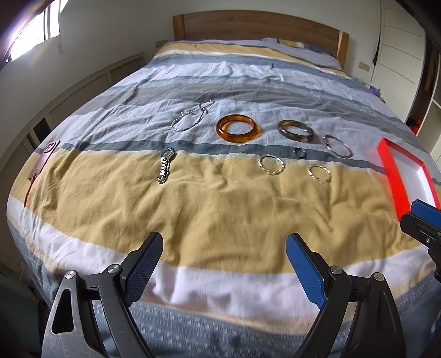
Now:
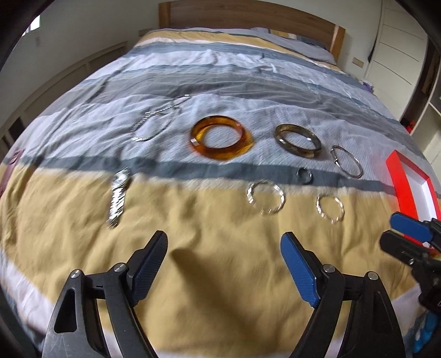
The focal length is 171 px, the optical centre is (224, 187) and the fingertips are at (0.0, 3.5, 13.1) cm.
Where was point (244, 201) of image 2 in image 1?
[256, 165]
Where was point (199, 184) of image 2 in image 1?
[225, 156]
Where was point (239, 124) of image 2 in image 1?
[252, 120]
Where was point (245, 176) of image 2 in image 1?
[256, 152]
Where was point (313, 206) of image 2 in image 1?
[306, 171]
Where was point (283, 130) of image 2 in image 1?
[285, 124]
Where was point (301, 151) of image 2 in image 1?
[297, 137]
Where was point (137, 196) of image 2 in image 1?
[180, 163]
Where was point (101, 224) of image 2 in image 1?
[151, 182]
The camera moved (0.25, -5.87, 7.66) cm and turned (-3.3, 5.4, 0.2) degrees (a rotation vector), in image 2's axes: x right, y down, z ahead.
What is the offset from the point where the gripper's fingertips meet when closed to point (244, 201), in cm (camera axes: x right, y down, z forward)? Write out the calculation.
Match in image 1: (256, 165)
Lens distortion: small
With the camera's turn undone = (256, 165) rotated by (3.3, -5.4, -0.2) degrees = (240, 155)
Disparity in y = 155 - 201 = -46 px
Pixels from centre = 155 - 187 = -32 px
Depth = (focal length * move down - pixels from centre * move ahead) / disparity = (171 * (-5.87) - (-32) * 7.66) / (-46) = (-1003.77 - (-245.12)) / (-46) = -758.65 / (-46) = 16.5 cm
Right of the camera = (x - centre x) * depth / focal length = (244 - 224) * 16.5 / 171 = 1.9 cm
Down from the camera = (y - centre y) * depth / focal length = (201 - 187) * 16.5 / 171 = 1.4 cm
Offset = (right, down, depth) - fingertips = (1.9, 1.4, 16.5) - (0.0, 3.5, 13.1) = (1.9, -2.1, 3.4) cm
If I closed now, would that point be between the fingertips? no
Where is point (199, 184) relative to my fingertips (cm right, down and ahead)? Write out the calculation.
Match in image 1: (225, 156)
Lens distortion: small
With the camera's turn undone = (225, 156) rotated by (3.3, -5.4, -0.2) degrees = (209, 146)
Disparity in y = 146 - 184 = -38 px
Pixels from centre = 146 - 187 = -41 px
Depth = (focal length * move down - pixels from centre * move ahead) / disparity = (171 * (-5.87) - (-41) * 7.66) / (-38) = (-1003.77 - (-314.06)) / (-38) = -689.71 / (-38) = 18.2 cm
Right of the camera = (x - centre x) * depth / focal length = (199 - 224) * 18.2 / 171 = -2.7 cm
Down from the camera = (y - centre y) * depth / focal length = (184 - 187) * 18.2 / 171 = -0.3 cm
Offset = (right, down, depth) - fingertips = (-2.7, -0.3, 18.2) - (0.0, 3.5, 13.1) = (-2.7, -3.8, 5.1) cm
If I closed now, would that point be between the fingertips? no
